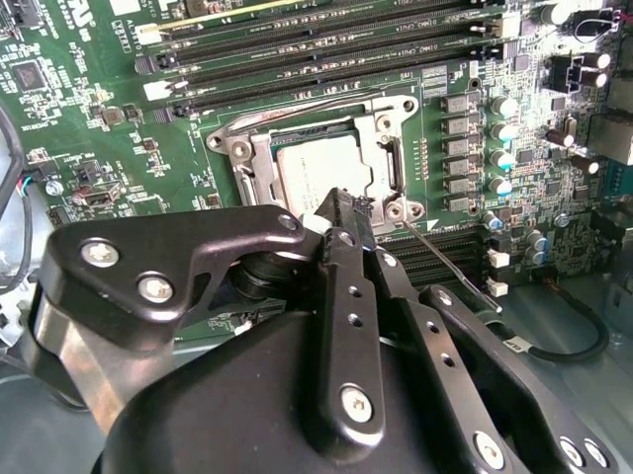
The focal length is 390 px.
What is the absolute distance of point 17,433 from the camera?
21.0 centimetres

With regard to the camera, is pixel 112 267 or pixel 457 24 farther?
pixel 457 24

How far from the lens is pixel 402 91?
18.3 centimetres

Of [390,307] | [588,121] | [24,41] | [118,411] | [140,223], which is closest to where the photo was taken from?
[118,411]

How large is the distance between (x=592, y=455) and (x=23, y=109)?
0.790ft

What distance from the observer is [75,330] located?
70 millimetres

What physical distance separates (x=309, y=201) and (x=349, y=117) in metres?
0.046

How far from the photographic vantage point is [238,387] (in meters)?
0.066

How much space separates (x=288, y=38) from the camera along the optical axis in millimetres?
169

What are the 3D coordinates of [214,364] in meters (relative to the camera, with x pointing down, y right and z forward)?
(0.023, -0.018, 0.068)

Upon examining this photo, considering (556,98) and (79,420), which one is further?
(79,420)

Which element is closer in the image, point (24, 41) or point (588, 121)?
point (24, 41)

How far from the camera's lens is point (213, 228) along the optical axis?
0.315ft

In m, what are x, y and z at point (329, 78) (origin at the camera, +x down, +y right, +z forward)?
(-0.072, 0.007, 0.178)

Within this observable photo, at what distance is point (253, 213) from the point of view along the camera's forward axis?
10.9 centimetres

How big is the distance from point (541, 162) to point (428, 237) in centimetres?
6.9

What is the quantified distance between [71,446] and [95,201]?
0.408ft

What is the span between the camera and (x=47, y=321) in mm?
72

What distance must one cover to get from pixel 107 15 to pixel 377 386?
18.3 centimetres

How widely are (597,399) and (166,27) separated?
0.809 feet

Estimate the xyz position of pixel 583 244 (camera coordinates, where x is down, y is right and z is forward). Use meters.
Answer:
(0.006, 0.157, 0.227)

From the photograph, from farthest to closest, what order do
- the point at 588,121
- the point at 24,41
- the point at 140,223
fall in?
the point at 588,121
the point at 24,41
the point at 140,223

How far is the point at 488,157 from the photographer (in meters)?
0.200
